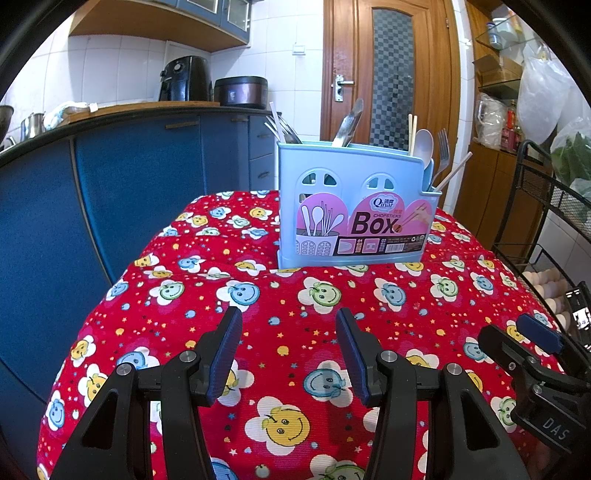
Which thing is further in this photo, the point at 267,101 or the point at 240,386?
the point at 267,101

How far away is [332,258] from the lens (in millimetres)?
245

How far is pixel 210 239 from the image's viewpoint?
30.3 cm

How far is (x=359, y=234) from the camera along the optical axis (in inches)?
9.04

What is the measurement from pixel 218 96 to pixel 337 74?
69.7cm

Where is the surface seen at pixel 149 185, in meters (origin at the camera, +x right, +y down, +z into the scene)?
(-0.386, -0.184, 0.517)

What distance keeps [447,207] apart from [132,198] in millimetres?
1635

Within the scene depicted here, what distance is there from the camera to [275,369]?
15.0 centimetres

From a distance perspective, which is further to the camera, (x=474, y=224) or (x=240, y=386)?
(x=474, y=224)

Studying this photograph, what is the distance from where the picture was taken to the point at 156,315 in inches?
7.01

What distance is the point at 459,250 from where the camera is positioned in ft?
0.999

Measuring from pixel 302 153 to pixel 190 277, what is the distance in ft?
0.550

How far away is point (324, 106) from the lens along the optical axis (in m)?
1.151

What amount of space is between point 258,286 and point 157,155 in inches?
21.48

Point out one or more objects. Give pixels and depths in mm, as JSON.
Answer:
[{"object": "worktop", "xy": [207, 318], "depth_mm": 182}, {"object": "metal handle", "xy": [347, 124], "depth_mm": 219}]

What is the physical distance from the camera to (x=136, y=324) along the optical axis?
6.59 inches

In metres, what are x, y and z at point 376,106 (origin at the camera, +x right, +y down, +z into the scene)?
(0.502, -0.866, 1.078)
